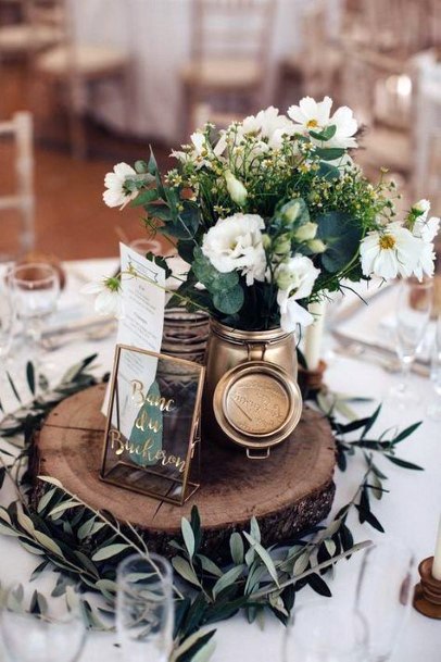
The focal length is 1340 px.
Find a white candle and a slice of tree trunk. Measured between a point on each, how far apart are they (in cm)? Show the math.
White candle: at (315, 335), depth ≈ 156.5 cm
Slice of tree trunk: at (222, 478), depth ≈ 136.6 cm
Gap across the image ≈ 18.2 cm
Depth gap = 156.5 - 136.6 = 19.9 cm
Distance = √(gap across the image² + depth gap²) = √(18.2² + 19.9²) = 27.0 cm
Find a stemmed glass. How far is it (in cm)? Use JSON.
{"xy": [411, 331], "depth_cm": 162.5}
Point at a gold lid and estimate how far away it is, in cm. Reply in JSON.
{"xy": [257, 404], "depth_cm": 135.3}
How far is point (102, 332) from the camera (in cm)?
176.9
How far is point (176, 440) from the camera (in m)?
1.346
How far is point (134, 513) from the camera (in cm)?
131.2
